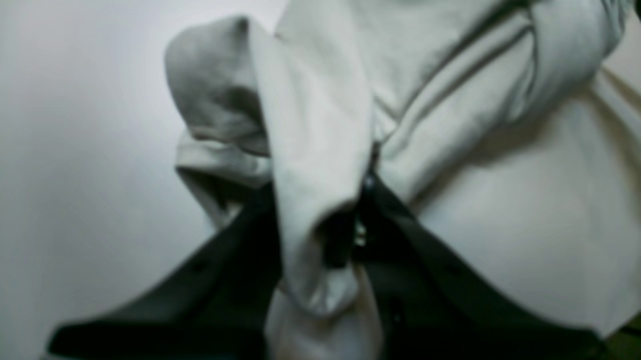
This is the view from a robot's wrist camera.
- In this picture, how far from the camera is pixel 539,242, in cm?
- approximately 17.1 cm
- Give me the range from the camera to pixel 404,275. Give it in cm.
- approximately 7.3 cm
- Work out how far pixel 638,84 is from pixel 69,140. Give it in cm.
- approximately 36.6 cm
